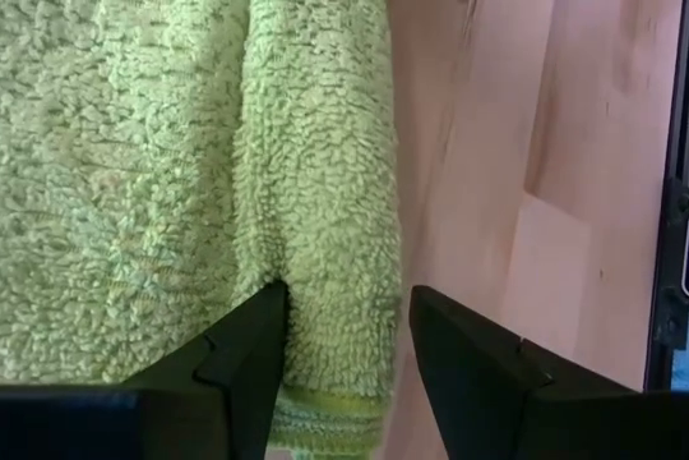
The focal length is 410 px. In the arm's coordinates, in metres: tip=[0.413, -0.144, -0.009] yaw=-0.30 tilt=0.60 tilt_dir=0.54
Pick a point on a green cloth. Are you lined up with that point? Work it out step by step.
Green cloth: at (151, 168)
Spot straight below the gripper: (355, 305)
Error right in the image: about -0.051 m
Error up in the image: about 0.036 m
Image right, in the arm's axes = (cos(yaw), sin(yaw)) = (cos(-0.30), sin(-0.30)) = (0.955, -0.296)
Image up, in the arm's axes = (-sin(yaw), cos(yaw)) = (0.296, 0.955)
Move = error right * image right + error up * image up = -0.051 * (0.955, -0.296) + 0.036 * (0.296, 0.955) = (-0.038, 0.049) m
Goal = tip + move = (0.413, -0.144) + (-0.038, 0.049) = (0.375, -0.095) m
Distance to move = sqrt((-0.038)^2 + 0.049^2) = 0.062 m
Lined up (within 0.02 m)? 0.062 >= 0.02, so no
